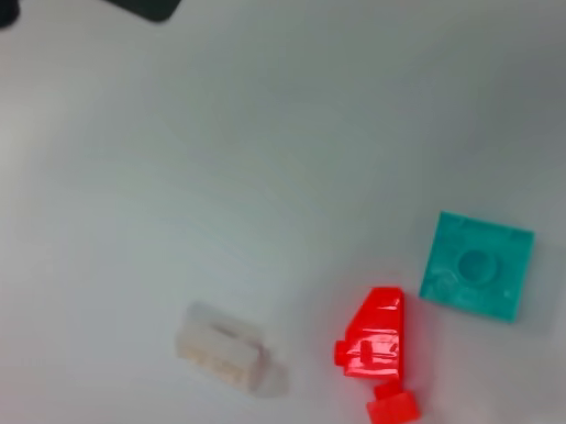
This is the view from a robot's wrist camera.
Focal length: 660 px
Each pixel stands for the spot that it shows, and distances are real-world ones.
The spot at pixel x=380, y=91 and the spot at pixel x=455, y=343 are 9.9 cm apart.
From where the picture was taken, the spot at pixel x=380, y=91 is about 26.1 cm away.
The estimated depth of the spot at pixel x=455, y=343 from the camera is 23.6 cm.
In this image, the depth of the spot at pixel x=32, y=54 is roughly 30.4 cm.
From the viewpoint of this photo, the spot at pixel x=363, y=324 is 23.1 cm away.
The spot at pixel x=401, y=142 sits 25.5 cm from the camera.
